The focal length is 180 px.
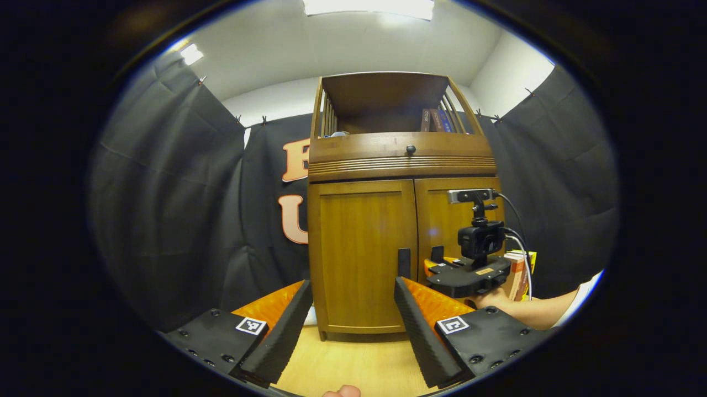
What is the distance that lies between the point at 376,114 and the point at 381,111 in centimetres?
4.3

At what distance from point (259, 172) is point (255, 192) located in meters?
0.155

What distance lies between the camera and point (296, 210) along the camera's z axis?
96.5 cm

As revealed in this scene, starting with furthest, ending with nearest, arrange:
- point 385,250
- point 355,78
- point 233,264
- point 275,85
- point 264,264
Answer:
point 275,85 → point 264,264 → point 233,264 → point 355,78 → point 385,250

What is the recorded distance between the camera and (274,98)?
6.109 feet

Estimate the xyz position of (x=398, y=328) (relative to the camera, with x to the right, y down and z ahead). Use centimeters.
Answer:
(14.0, 43.5, 38.5)

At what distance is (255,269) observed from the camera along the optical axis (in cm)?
91.0

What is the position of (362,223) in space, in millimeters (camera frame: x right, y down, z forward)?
(27, 61, 444)

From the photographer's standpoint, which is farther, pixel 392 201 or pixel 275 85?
pixel 275 85

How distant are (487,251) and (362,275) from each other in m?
0.312

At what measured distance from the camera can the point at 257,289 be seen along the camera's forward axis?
862 millimetres

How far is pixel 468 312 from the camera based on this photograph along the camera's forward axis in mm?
69

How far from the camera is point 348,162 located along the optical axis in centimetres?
47.2

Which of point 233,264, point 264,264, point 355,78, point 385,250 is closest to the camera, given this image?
point 385,250

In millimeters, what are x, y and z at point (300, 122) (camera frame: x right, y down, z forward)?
(-362, -640, 1096)

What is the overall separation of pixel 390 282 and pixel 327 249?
19.3cm

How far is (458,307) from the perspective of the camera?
0.079m

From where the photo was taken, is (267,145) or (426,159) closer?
(426,159)

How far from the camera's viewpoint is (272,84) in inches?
78.13

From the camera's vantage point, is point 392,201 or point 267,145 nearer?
point 392,201

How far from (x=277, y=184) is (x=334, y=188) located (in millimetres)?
699

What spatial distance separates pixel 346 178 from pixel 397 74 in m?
0.632

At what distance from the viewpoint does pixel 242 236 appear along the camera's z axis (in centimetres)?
90.2
